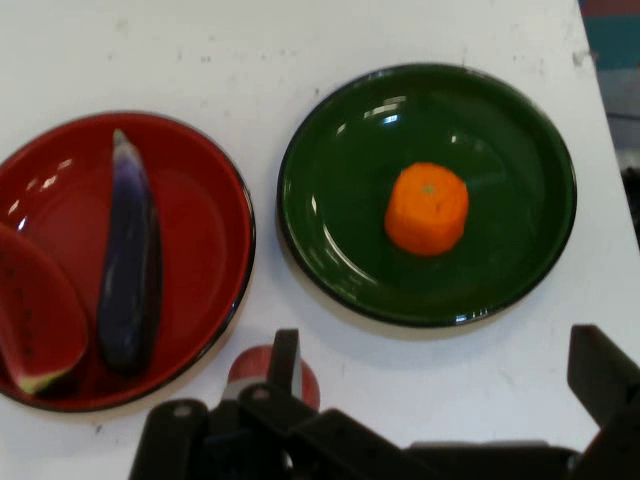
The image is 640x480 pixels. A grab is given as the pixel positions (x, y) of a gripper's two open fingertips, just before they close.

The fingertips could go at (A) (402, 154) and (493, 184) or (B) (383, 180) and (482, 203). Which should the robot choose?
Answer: B

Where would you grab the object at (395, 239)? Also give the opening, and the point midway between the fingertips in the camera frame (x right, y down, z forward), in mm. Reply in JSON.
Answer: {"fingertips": [[374, 207], [478, 220]], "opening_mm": 80, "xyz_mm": [82, -20, 470]}

